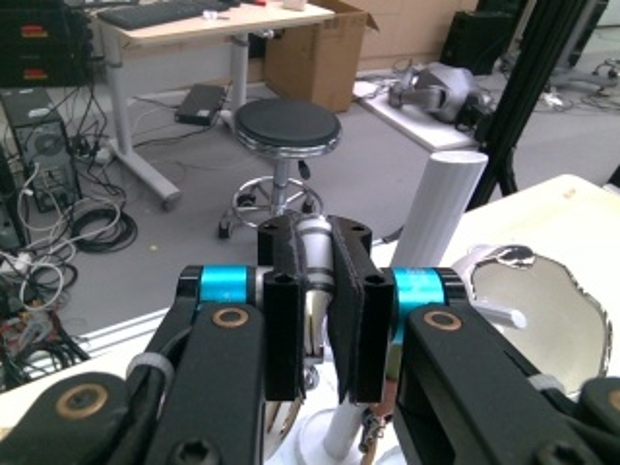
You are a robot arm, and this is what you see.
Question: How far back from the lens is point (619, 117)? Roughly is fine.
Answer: 118 inches.

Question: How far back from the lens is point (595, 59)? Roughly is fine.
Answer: 150 inches.

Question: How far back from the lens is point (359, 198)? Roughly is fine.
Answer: 71 inches.

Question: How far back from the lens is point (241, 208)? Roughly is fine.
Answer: 56 inches.

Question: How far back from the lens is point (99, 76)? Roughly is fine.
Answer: 91 inches.

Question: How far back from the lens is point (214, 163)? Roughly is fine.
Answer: 72 inches.

